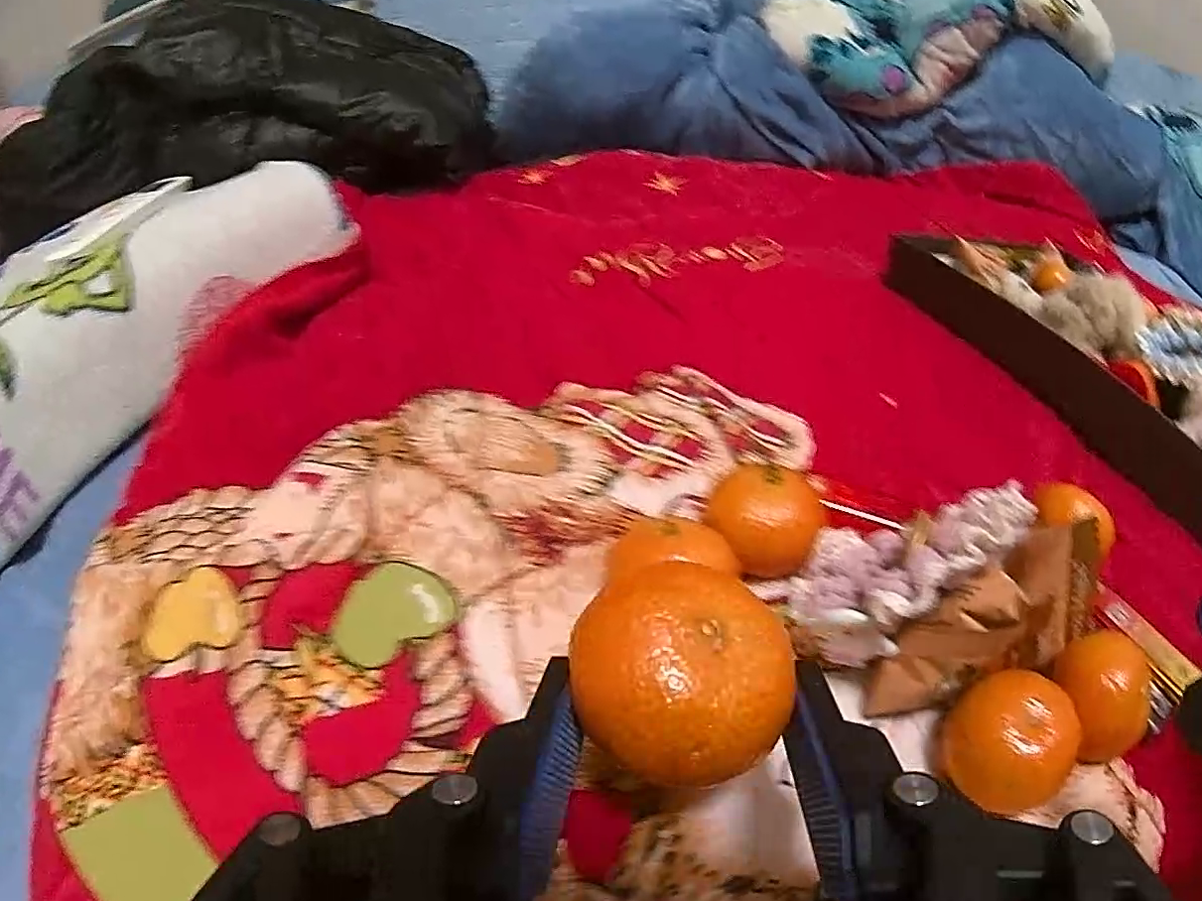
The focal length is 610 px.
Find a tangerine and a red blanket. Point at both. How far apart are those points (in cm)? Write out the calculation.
Tangerine: at (681, 665), depth ≈ 9.8 cm
Red blanket: at (609, 271), depth ≈ 36.7 cm
Difference across the image ≈ 18.8 cm
Depth difference = 36.7 − 9.8 = 26.9 cm
Distance = √(difference across the image² + depth difference²) = √(18.8² + 26.9²) = 32.8 cm
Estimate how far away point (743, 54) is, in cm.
58.5
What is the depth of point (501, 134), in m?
0.639
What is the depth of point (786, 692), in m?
0.107
